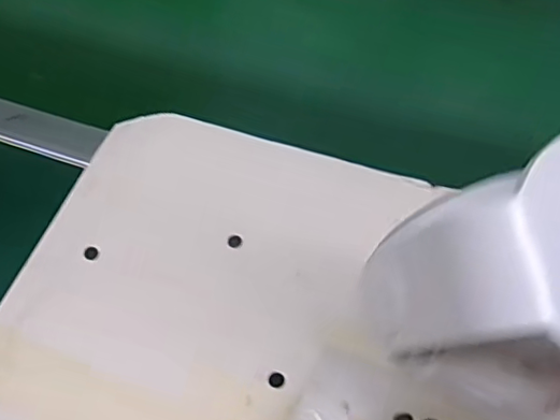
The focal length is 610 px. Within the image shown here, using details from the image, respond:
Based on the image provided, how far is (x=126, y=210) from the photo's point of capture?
0.44m

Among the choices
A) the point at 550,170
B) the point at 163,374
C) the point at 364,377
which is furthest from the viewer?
the point at 163,374

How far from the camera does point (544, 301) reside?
20.2 cm

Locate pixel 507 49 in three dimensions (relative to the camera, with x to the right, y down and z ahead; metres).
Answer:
(0.444, -0.309, 1.339)

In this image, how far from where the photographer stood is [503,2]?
4.305 ft

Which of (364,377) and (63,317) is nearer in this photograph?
(364,377)

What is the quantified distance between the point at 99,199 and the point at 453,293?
29.7 centimetres

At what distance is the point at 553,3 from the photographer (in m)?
1.28

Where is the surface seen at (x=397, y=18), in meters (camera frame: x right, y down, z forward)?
(0.231, -0.385, 1.362)

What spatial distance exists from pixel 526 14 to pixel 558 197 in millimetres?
1210

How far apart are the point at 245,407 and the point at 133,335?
0.288ft

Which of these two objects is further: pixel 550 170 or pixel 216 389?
pixel 216 389

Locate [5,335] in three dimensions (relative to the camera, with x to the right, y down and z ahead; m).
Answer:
(-0.179, 0.082, 0.367)

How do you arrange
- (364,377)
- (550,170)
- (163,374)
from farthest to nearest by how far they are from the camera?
(163,374) > (364,377) > (550,170)

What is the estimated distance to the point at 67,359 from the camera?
36.2 centimetres

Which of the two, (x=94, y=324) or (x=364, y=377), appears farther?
(x=94, y=324)

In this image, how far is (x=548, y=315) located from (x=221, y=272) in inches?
9.88

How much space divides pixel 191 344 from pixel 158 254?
0.07 meters

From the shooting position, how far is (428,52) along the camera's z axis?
4.526ft

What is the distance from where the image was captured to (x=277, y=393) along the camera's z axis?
0.36 meters

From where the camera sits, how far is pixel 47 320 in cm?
37.8

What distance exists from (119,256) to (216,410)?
134mm

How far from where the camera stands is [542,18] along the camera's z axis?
50.97 inches
